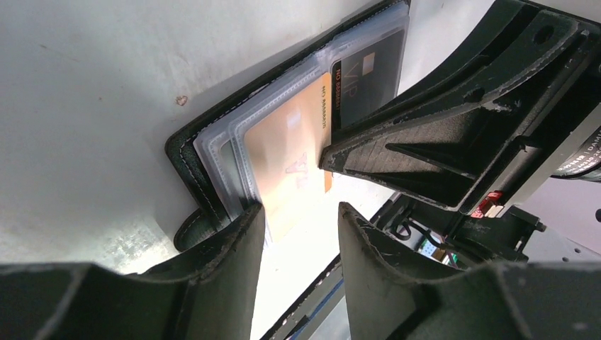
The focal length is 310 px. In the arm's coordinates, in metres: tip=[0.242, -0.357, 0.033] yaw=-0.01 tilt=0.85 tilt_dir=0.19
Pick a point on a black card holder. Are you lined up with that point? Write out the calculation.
Black card holder: pixel (209, 219)
Spot straight below the gripper: (277, 192)
Error right in the picture: about -0.036 m
Error up in the picture: about 0.006 m, after correcting for the viewing angle (in raw pixels, the point is below the landing spot)
Picture right, in the arm's axes = (cos(yaw), sin(yaw)) = (cos(-0.01), sin(-0.01)) = (1.000, -0.010)
Picture up, in the arm's axes = (-sin(yaw), cos(yaw)) = (0.010, 1.000)
Move = error right * picture right + error up * picture up = -0.036 * (1.000, -0.010) + 0.006 * (0.010, 1.000) = (-0.036, 0.006) m
New position = tip + move = (0.242, -0.357) + (-0.036, 0.006) = (0.206, -0.351) m
Distance to move = sqrt((-0.036)^2 + 0.006^2) = 0.036 m
Lined up (within 0.02 m)? 0.036 >= 0.02, so no
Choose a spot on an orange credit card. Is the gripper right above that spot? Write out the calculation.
Orange credit card: pixel (286, 141)
Spot straight below the gripper: (277, 192)
Error right in the picture: about 0.008 m
Error up in the picture: about 0.028 m
Picture right, in the arm's axes = (cos(yaw), sin(yaw)) = (cos(-0.01), sin(-0.01)) = (1.000, -0.010)
Picture up, in the arm's axes = (-sin(yaw), cos(yaw)) = (0.010, 1.000)
Move = error right * picture right + error up * picture up = 0.008 * (1.000, -0.010) + 0.028 * (0.010, 1.000) = (0.008, 0.028) m
New position = tip + move = (0.242, -0.357) + (0.008, 0.028) = (0.250, -0.329) m
Distance to move = sqrt(0.008^2 + 0.028^2) = 0.029 m
Lined up (within 0.02 m)? 0.029 >= 0.02, so no
